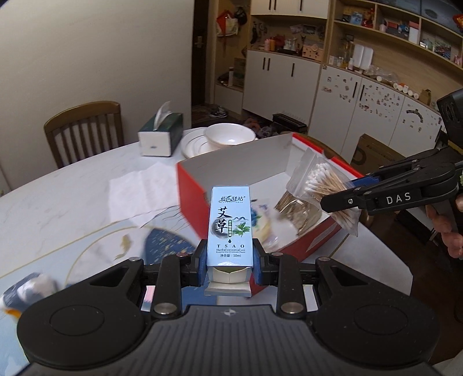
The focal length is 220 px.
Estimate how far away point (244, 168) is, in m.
0.432
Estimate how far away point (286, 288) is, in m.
0.072
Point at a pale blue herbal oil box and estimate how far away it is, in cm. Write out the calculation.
Position in the image: (230, 234)
Edge pixels: (209, 226), (251, 226)
Size in the image = 251 − 209 = 42 px
Real size ≈ 2.9 cm
Distance from the camera = focal length × real size ÷ size in the image = 220 × 2.9 ÷ 42 = 15.2 cm
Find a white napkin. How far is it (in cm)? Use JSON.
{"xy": [139, 195], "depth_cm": 42.3}
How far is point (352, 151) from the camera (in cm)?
171.0
